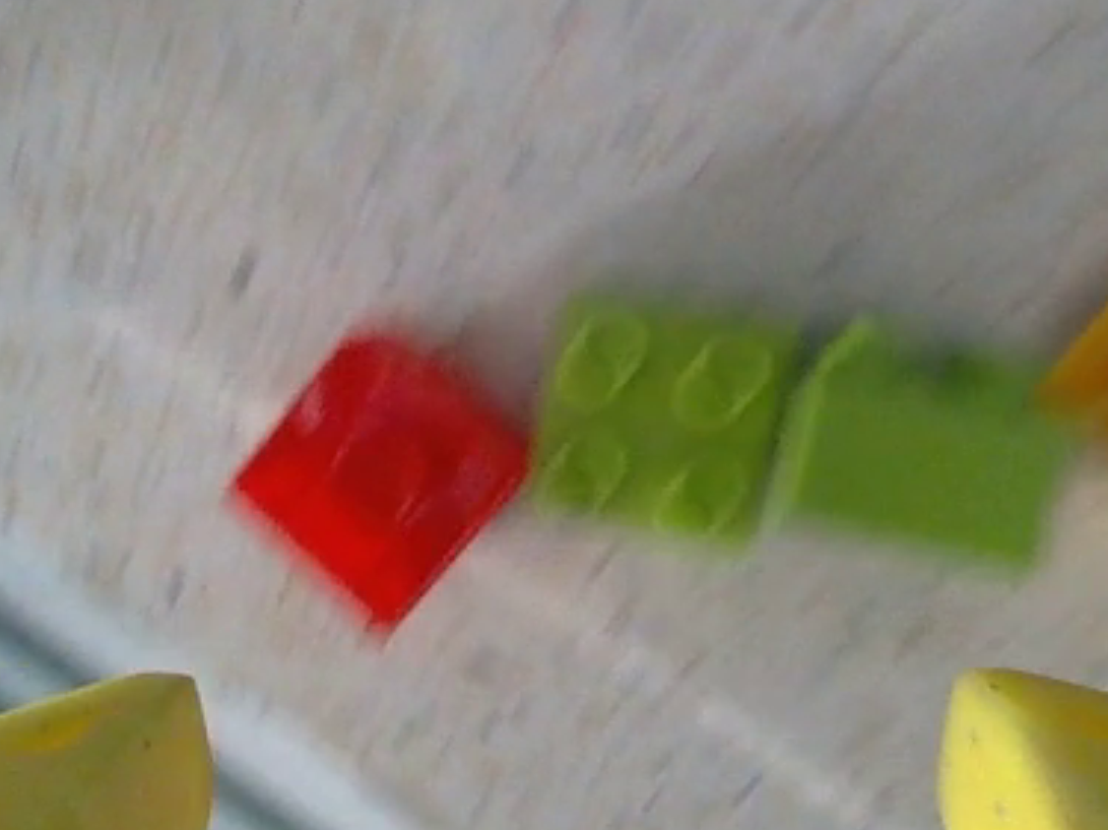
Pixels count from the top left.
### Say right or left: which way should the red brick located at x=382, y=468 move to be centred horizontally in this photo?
right

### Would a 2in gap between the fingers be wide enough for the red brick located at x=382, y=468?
yes

